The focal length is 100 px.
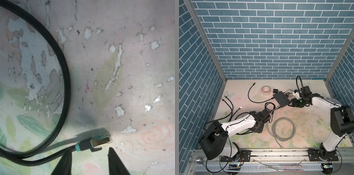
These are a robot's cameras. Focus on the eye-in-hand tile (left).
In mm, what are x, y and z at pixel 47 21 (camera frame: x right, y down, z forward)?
(-37, -56, 95)

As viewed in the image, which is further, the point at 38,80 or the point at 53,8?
the point at 38,80

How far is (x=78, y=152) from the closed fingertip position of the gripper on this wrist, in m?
0.052

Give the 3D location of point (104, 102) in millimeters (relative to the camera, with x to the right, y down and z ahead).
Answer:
(18, 16, 106)

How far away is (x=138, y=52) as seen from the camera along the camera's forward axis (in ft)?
0.286

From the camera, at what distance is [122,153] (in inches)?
4.69

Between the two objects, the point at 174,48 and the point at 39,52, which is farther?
the point at 39,52

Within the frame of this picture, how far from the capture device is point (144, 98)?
0.096 meters

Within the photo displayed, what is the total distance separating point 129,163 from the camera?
12.1cm

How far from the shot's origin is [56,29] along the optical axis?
0.313 ft

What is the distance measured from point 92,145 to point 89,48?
3.96 inches

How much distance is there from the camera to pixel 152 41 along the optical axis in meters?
0.083

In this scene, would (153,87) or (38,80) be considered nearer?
(153,87)

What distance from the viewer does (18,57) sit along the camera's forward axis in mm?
110

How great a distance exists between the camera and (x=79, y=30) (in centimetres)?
9.2

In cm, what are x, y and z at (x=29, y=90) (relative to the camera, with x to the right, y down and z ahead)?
(-6.9, 0.4, 11.9)

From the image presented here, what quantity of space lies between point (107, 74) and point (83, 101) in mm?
38

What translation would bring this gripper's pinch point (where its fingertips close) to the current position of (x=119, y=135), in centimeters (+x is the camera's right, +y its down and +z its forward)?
(3.7, -0.4, 2.2)

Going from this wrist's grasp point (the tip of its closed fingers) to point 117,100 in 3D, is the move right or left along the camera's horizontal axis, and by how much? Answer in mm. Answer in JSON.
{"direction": "right", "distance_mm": 31}

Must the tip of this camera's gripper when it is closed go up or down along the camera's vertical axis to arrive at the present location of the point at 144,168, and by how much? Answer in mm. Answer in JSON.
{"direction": "down", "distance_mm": 41}

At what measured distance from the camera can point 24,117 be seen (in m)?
0.132

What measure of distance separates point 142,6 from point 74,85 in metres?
0.084

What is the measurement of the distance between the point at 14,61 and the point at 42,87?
3.9 cm

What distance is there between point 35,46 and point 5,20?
3.6cm

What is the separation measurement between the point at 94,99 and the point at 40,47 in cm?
7.4
